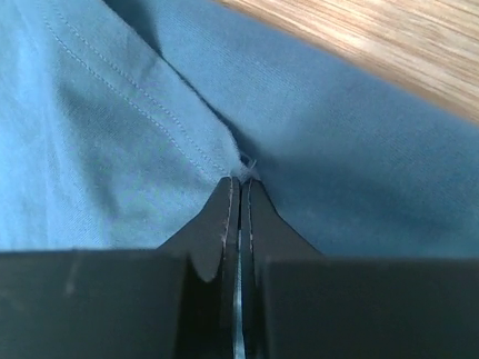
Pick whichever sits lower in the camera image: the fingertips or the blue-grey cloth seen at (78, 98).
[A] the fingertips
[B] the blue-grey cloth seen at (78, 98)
A
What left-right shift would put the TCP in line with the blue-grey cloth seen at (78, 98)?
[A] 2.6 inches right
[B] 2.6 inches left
B
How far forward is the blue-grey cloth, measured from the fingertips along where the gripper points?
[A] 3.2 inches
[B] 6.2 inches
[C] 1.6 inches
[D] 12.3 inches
C
